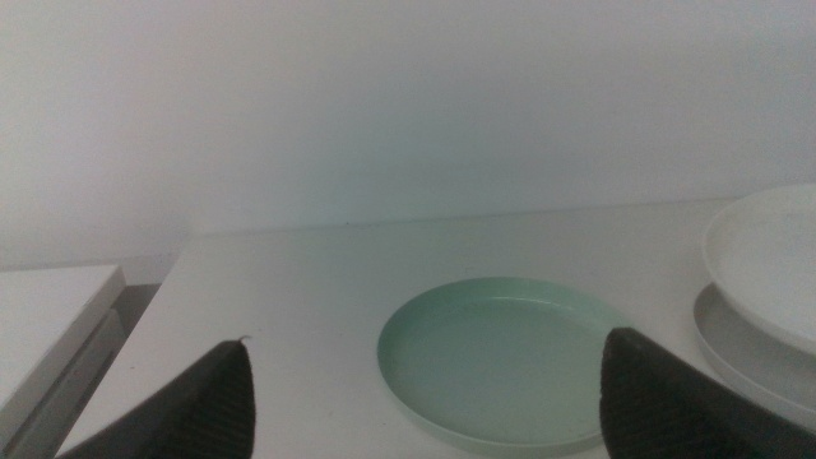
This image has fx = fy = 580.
the white bowl at x=760, y=235 range from camera: 46.4 centimetres
L/R offset to the white bowl at x=760, y=235: right 27.8 centimetres
